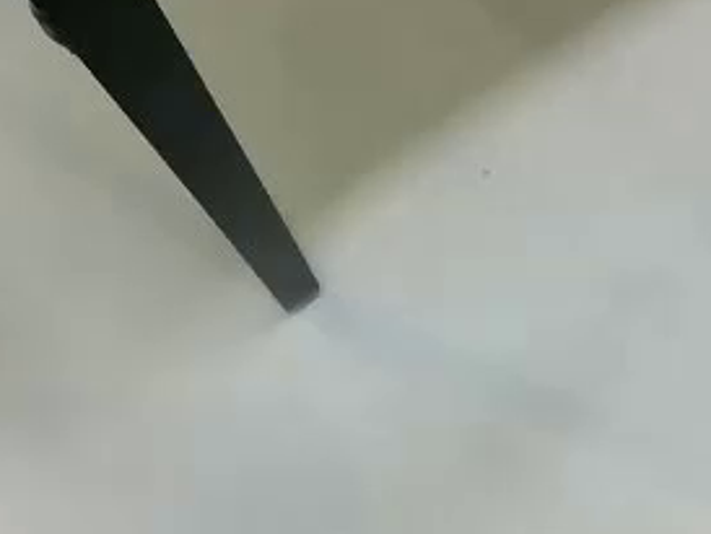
(1) What's the 3D distance the spot at <6, 200> to the spot at <330, 104>?
Solution: 3.8 inches
(2) In this picture, how far from the camera is the spot at <330, 104>?
Solution: 10.2 inches
(3) Camera-to-spot at <330, 439> range?
Solution: 9.3 inches
(4) What's the length of the vector from the spot at <60, 3> to the spot at <330, 439>?
Solution: 6.3 inches
(5) Which is further off, the spot at <60, 3> or the spot at <6, 200>?
Solution: The spot at <6, 200>
(6) Compare the depth of the spot at <35, 164> and the spot at <55, 9>. Which is farther?
Solution: The spot at <35, 164>
(7) For this image, determine the depth of the spot at <644, 63>.
Solution: 10.0 inches
